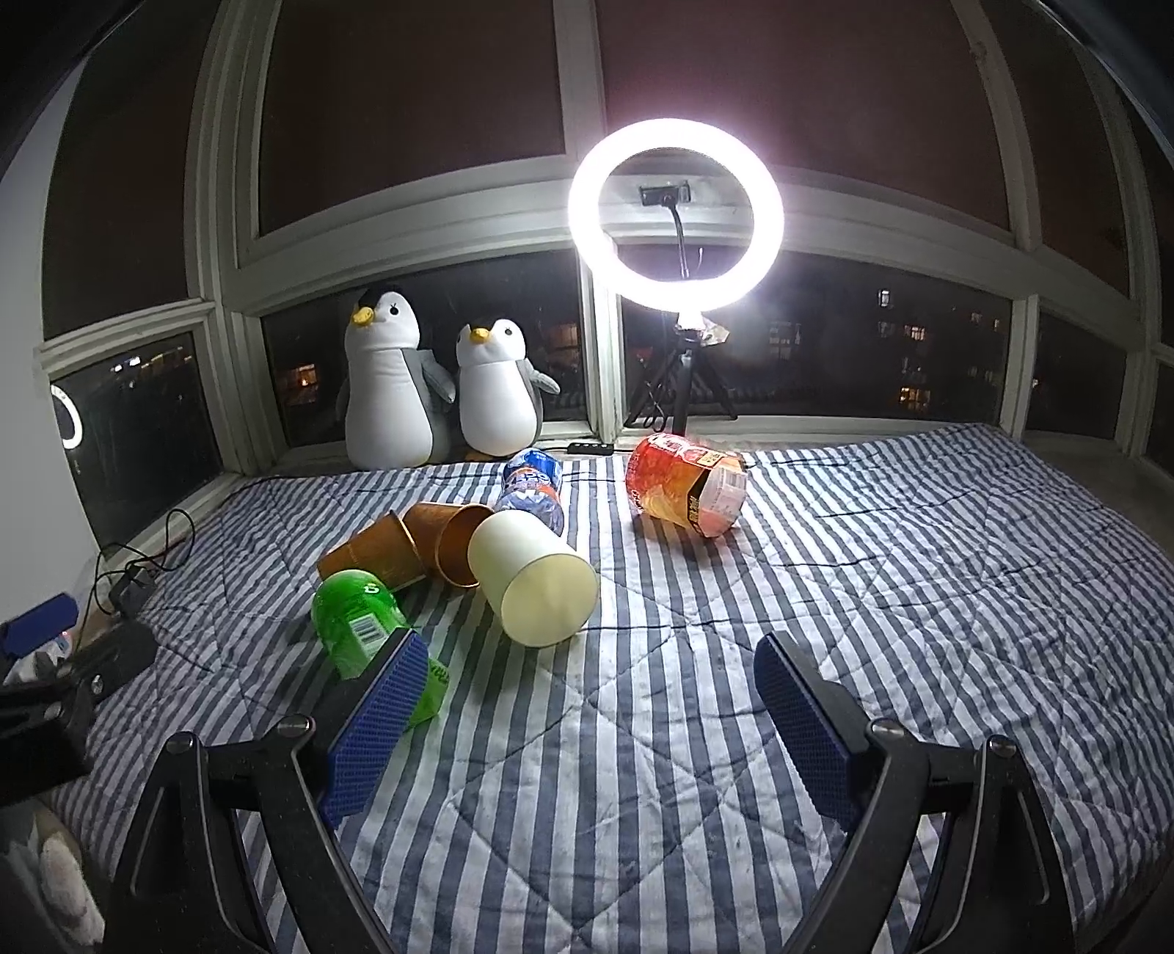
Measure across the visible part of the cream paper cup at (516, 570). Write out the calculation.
Physical span ≈ 11.0 cm
Edge pixels: (473, 532), (580, 627)
Span in pixels = sqrt((580 - 473)^2 + (627 - 532)^2) = 143 px
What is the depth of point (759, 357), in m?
0.686
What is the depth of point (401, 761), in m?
0.223
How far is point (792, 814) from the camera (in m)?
0.177
